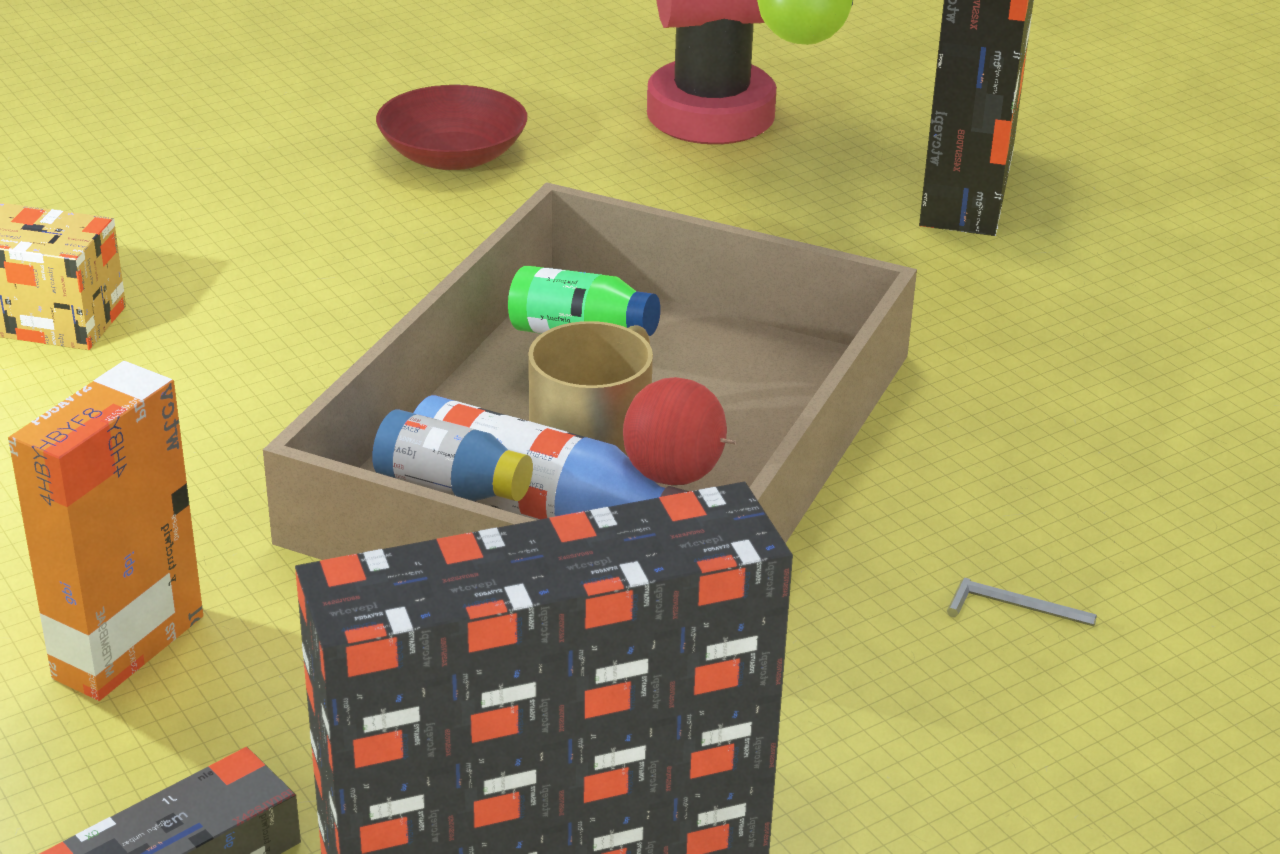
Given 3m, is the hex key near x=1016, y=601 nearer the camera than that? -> Yes.
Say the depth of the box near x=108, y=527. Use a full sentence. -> The distance between the lens and the box near x=108, y=527 is 1.18m.
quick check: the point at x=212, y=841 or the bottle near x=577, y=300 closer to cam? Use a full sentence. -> Weighing the point at x=212, y=841 against the bottle near x=577, y=300 for camera distance, the nearer is the point at x=212, y=841.
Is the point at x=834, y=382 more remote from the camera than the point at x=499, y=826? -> Yes.
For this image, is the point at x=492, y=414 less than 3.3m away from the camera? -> Yes.
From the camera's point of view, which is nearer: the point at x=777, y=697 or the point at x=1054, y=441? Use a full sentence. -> Comparing the point at x=777, y=697 with the point at x=1054, y=441, the nearer to the camera is the point at x=777, y=697.
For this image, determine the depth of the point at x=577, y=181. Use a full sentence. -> The photo places the point at x=577, y=181 at a depth of 1.78m.
